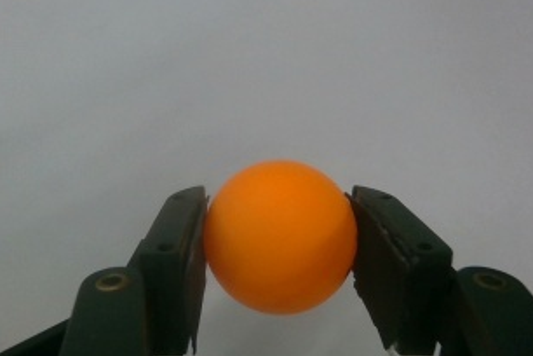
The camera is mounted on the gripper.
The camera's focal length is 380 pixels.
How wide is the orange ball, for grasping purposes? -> 0.035 m
